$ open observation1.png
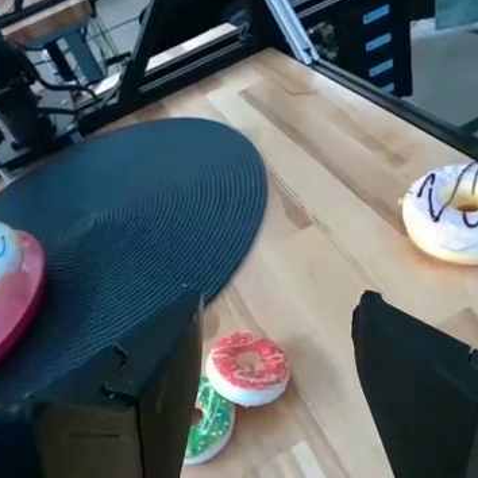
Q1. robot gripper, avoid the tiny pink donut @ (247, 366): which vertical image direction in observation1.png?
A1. up

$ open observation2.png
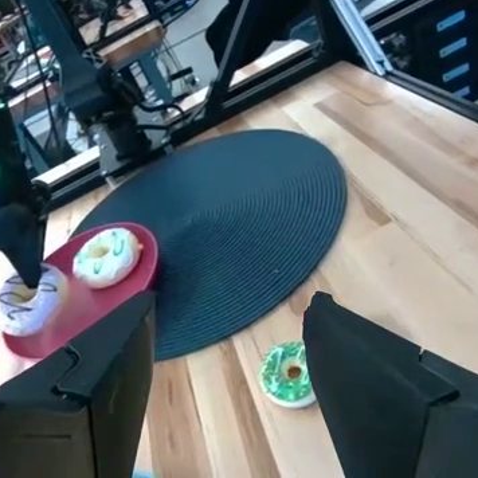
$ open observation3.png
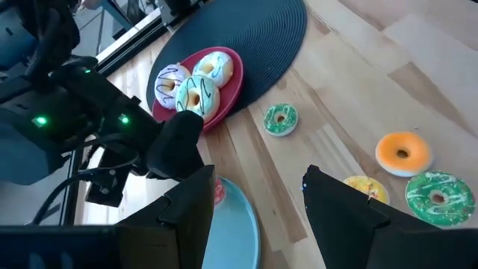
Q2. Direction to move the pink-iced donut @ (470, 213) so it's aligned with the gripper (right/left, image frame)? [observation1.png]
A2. left

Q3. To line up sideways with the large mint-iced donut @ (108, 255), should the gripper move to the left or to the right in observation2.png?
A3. left

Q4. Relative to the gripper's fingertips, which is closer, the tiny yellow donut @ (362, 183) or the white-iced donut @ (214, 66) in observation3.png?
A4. the tiny yellow donut

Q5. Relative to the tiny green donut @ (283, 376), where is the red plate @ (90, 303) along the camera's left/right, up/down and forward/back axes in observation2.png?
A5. 0.183 m to the left; 0.026 m up; 0.181 m forward

